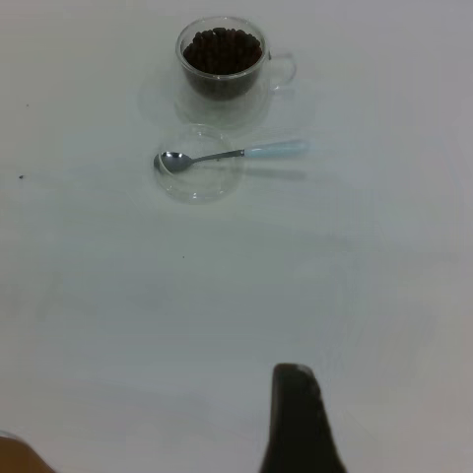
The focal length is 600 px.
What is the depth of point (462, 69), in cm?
64.8
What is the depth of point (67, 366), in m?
0.492
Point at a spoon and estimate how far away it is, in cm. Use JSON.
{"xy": [174, 162], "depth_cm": 59.0}
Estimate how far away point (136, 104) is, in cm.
64.3
